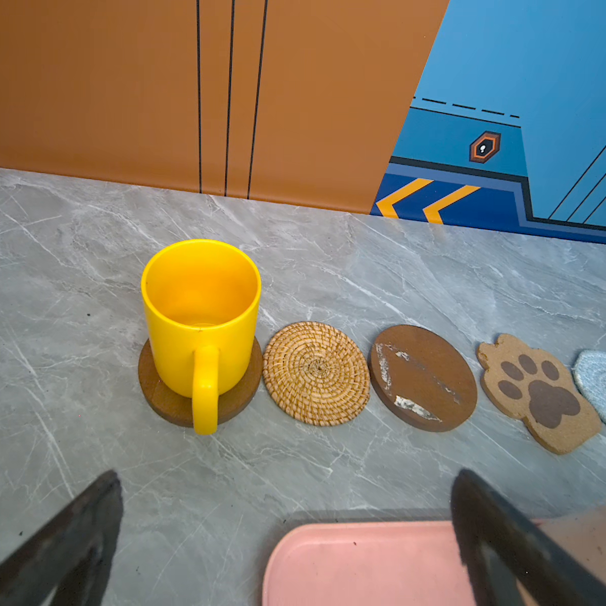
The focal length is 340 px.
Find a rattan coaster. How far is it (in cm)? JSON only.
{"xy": [315, 367], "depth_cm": 33.1}
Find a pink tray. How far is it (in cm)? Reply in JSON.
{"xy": [386, 562], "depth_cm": 23.9}
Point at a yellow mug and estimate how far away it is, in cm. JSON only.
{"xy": [200, 279], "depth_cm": 27.8}
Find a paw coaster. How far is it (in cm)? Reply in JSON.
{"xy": [527, 382], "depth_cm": 36.3}
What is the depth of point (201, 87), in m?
0.43
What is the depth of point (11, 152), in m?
0.47
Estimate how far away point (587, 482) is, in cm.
30.9
